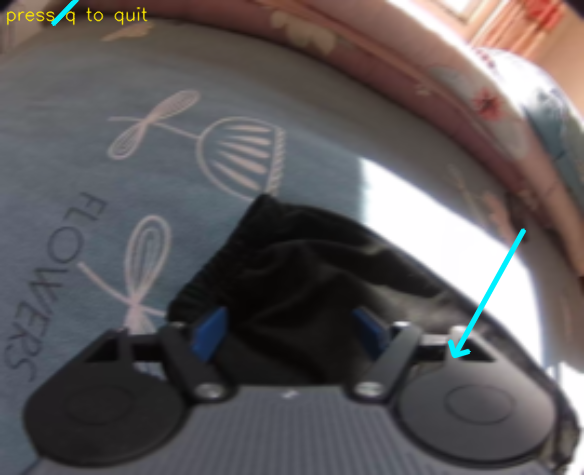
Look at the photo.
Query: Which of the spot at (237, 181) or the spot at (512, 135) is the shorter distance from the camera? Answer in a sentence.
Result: Comparing the spot at (237, 181) and the spot at (512, 135), the smaller distance from the camera belongs to the spot at (237, 181).
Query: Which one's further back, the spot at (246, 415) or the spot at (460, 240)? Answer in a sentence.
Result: Ranking the spot at (246, 415) and the spot at (460, 240) by depth, the farther comes out as the spot at (460, 240).
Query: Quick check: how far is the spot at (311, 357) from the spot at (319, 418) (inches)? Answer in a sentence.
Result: The distance from the spot at (311, 357) to the spot at (319, 418) is 4.2 inches.
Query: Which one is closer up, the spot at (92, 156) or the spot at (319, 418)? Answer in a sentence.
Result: Of the spot at (92, 156) and the spot at (319, 418), nearest the camera position is the spot at (319, 418).
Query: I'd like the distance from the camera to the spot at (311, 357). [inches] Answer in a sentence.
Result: The spot at (311, 357) has a depth from the camera of 6.1 inches.
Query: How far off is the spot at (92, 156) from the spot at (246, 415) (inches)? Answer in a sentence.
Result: The spot at (246, 415) and the spot at (92, 156) sit about 8.9 inches from each other.
